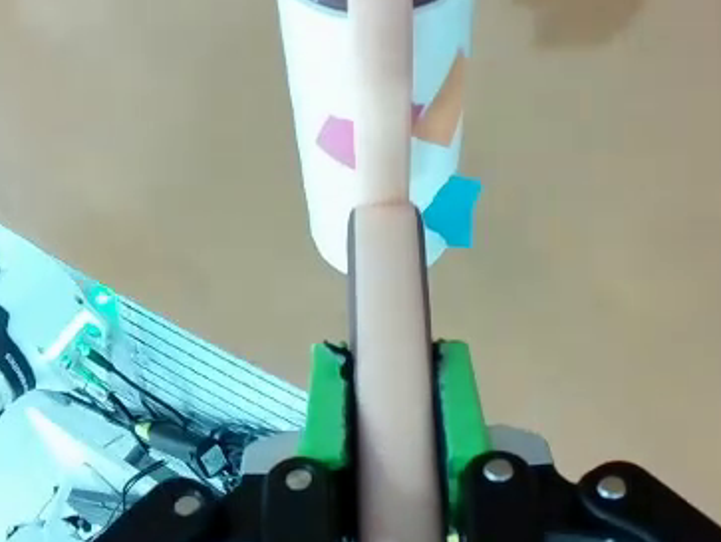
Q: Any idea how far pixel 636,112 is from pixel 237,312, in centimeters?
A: Approx. 33.6 centimeters
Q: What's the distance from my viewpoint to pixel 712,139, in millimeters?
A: Approx. 269 millimeters
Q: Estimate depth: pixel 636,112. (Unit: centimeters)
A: Approx. 27.9 centimeters
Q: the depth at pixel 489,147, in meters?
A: Approx. 0.328 meters
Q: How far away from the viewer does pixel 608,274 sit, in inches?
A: Approx. 13.4 inches
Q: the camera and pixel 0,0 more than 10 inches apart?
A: Yep
